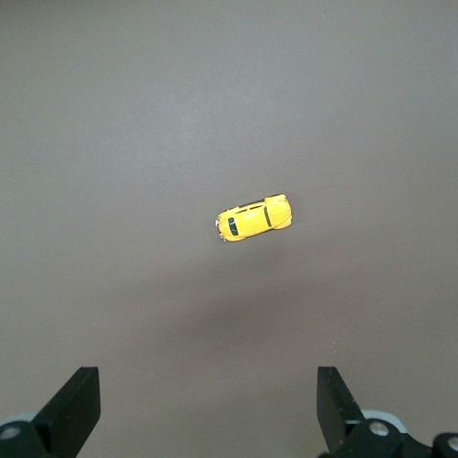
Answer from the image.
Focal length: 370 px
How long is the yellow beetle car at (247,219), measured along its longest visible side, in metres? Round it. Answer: 0.11 metres or so.
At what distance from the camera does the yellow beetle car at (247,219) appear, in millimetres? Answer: Maybe 515 millimetres.
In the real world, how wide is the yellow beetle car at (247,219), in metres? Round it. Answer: About 0.04 metres.
